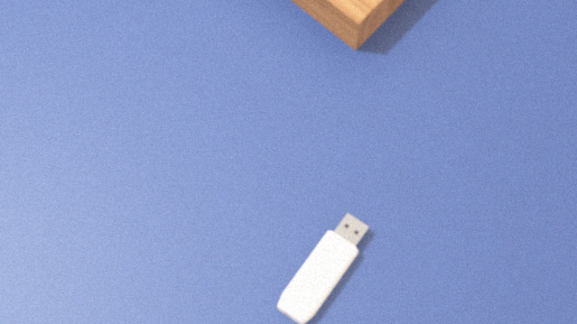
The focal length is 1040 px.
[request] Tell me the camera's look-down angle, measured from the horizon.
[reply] Approximately 68°
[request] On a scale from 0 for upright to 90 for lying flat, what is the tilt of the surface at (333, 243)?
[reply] Approximately 89°
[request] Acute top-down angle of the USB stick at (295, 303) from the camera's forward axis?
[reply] Approximately 35°
